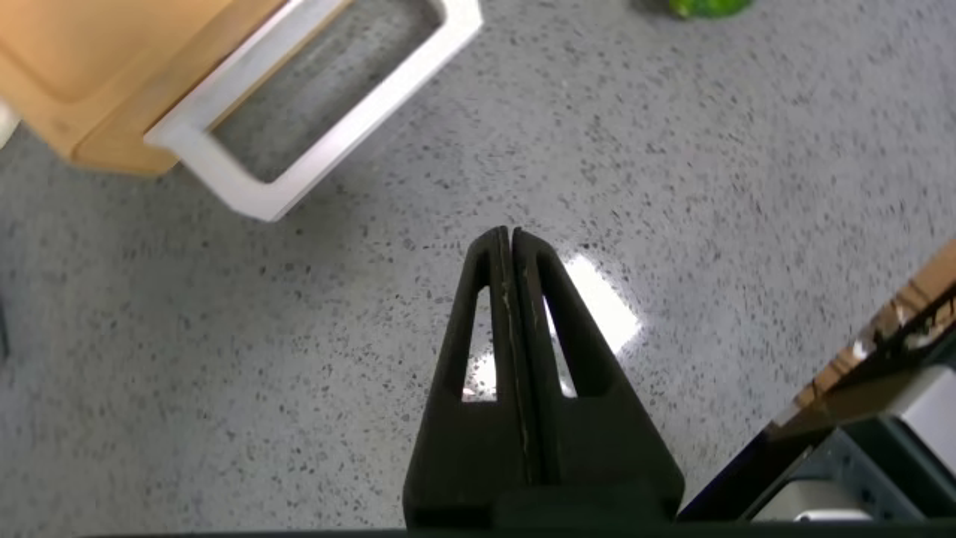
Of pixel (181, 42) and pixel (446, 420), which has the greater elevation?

pixel (446, 420)

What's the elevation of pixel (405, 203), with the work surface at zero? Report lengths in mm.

0 millimeters

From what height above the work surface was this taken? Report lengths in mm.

266 millimeters

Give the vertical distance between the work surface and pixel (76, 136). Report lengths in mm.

79 millimeters

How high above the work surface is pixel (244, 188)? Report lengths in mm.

43 millimeters

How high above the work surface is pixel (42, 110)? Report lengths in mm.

78 millimeters

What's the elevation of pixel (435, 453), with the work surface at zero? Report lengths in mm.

196 millimeters

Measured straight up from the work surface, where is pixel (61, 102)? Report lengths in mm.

78 millimeters

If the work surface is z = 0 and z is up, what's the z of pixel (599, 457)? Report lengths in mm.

202 millimeters

